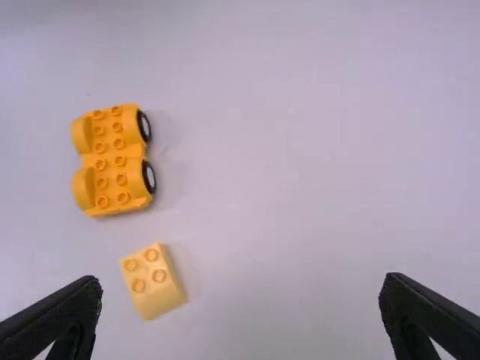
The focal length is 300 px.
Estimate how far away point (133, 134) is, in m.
0.238
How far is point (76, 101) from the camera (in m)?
0.285
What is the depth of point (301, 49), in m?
0.290
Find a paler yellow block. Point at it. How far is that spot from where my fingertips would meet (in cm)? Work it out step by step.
Where the fingertips would meet: at (243, 291), depth ≈ 9.5 cm
Paler yellow block: at (154, 286), depth ≈ 20.8 cm
Ahead = object depth - fingertip depth = 20.8 - 9.5 = 11.3 cm
Right of the fingertips ≈ -6.2 cm
Down from the fingertips ≈ 3.8 cm
Total distance = √(ahead² + right² + down²) = √(11.3² + (-6.2)² + 3.8²) = 13.4 cm
